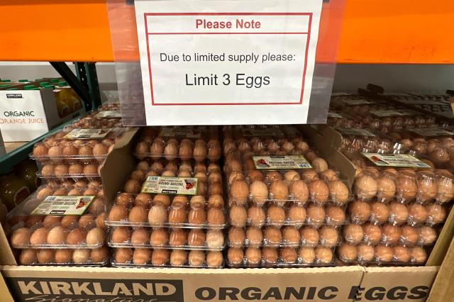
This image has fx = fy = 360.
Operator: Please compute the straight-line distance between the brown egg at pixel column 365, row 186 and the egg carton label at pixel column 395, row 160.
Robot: 16.1 cm
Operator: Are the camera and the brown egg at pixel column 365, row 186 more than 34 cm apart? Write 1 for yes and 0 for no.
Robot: 1
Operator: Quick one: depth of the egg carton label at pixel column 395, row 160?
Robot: 88.6 cm
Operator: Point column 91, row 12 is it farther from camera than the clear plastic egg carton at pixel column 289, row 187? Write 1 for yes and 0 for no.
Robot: 0
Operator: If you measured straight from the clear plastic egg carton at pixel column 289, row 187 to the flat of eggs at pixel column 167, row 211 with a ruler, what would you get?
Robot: 28.0 cm
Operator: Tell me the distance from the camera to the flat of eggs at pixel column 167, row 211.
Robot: 78.2 cm
